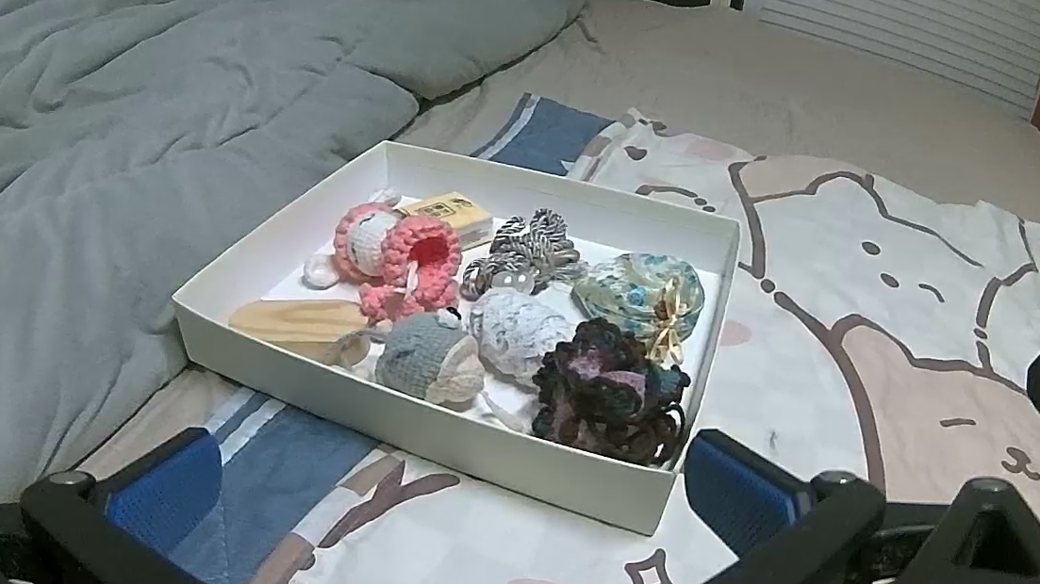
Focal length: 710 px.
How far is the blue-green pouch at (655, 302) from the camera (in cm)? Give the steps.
Real span ~ 8.0 cm
Edge pixels: (597, 263), (694, 329)
Apparent span = sqrt((694 - 597)**2 + (329 - 263)**2) = 117 px
Depth = focal length * real span / apparent span = 710 * 8.0 / 117 = 48.5 cm
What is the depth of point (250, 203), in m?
0.496
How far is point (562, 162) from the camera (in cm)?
66.0
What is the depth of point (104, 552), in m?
0.071
